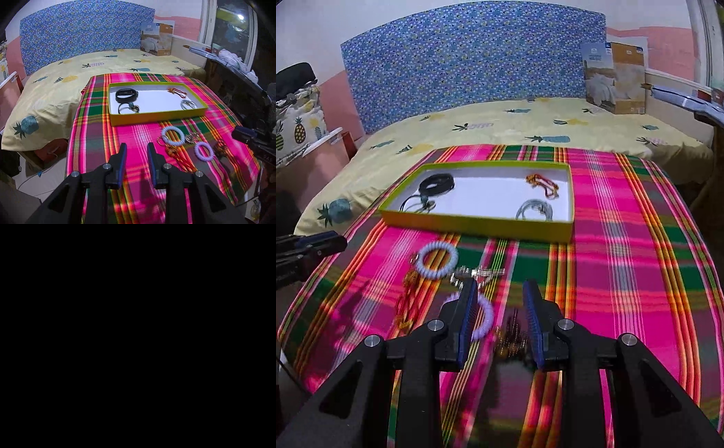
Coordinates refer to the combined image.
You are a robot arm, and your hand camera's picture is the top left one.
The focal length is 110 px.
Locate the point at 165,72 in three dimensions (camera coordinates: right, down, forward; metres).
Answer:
(0.227, -0.354, 0.747)

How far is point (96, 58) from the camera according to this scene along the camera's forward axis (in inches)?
38.25

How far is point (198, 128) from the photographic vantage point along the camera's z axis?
0.25 m

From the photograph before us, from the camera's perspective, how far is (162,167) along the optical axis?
76 mm

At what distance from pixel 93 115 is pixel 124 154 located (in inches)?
7.11

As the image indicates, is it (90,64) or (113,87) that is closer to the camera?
(113,87)

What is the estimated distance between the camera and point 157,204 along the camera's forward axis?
121 mm

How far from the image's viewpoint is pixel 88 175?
6.7 cm

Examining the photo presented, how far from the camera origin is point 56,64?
32.58 inches

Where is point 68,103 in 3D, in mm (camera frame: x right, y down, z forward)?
(-310, -70, 411)

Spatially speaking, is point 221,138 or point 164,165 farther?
point 221,138

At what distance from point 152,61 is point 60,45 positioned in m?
1.12

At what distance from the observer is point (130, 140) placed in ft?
0.68

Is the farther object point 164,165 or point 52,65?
point 52,65

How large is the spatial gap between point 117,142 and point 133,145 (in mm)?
31

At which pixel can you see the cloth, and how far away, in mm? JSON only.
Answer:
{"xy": [134, 135], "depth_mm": 216}

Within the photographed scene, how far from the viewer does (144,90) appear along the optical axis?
35.2cm

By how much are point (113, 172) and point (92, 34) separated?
4.907 feet
